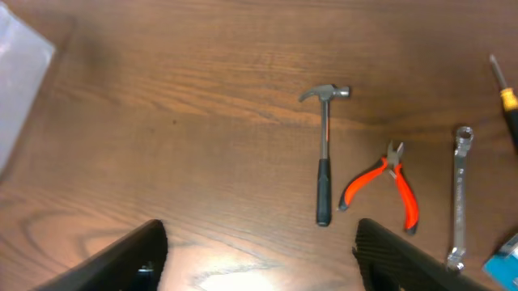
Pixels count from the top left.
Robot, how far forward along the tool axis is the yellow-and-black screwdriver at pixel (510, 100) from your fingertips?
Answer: About 22.7 cm.
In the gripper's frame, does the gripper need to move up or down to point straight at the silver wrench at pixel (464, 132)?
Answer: Down.
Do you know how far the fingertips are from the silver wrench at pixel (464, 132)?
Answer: About 33.5 cm.
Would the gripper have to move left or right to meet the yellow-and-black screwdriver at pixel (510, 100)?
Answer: Right.
